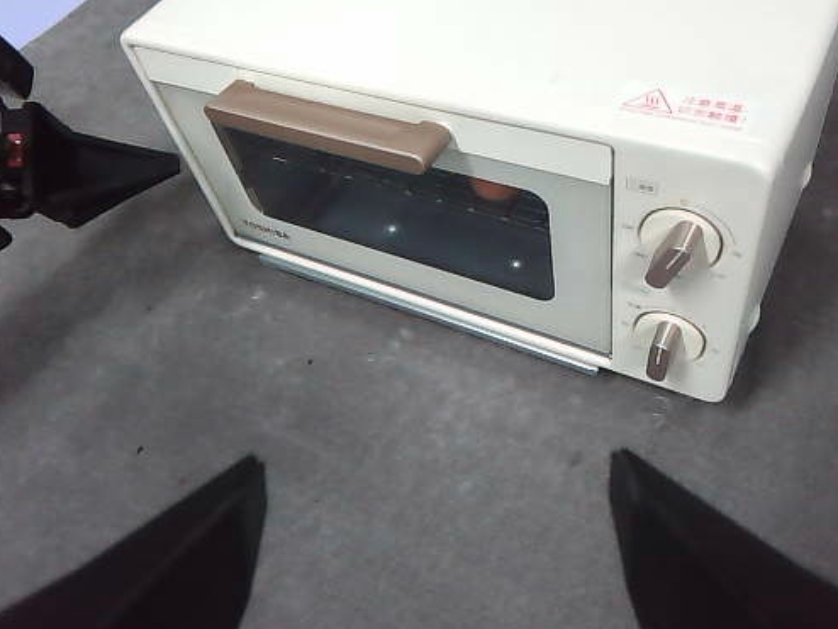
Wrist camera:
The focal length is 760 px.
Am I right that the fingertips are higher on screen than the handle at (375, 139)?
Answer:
No.
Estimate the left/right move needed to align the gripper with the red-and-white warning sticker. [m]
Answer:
0.097 m to the right or so.
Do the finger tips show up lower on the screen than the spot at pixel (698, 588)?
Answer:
No.
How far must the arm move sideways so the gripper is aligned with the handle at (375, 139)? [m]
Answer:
Roughly 0.029 m to the left for the handle at (375, 139).
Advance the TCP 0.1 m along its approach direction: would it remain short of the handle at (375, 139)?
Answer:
Yes
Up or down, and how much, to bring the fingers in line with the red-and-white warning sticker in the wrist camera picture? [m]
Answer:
0.030 m up in the wrist view.
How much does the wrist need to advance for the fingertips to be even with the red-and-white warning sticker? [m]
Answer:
Approximately 0.228 m.
